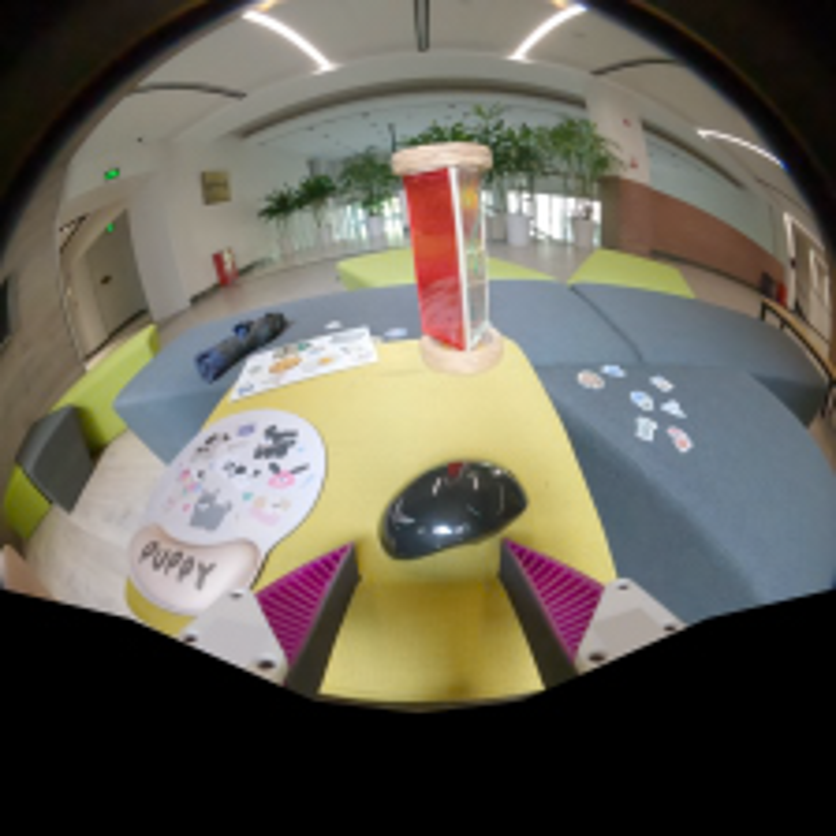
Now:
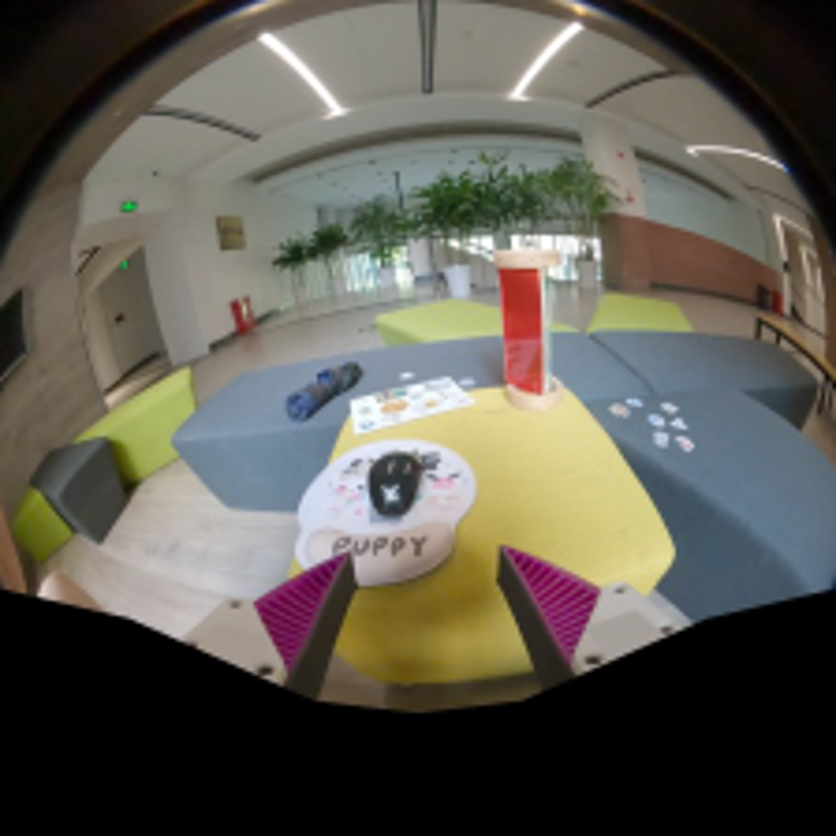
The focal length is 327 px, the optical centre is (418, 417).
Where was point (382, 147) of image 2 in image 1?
[376, 100]
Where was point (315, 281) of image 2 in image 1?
[301, 231]
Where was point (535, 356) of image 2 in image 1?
[453, 297]
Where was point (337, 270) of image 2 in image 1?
[325, 220]
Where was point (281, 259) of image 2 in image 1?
[267, 210]
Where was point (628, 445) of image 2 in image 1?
[594, 432]
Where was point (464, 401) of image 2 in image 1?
[365, 357]
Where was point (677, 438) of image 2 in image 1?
[669, 429]
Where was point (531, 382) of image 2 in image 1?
[450, 333]
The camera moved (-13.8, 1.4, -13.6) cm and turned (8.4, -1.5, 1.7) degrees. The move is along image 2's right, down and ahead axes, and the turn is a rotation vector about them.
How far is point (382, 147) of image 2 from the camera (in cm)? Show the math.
Same point in image 1: (376, 100)
Lens distortion: too large to triangulate
Depth ≈ 438.7 cm
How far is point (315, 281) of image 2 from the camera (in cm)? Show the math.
Same point in image 1: (301, 231)
Lens distortion: too large to triangulate
Depth ≈ 604.4 cm
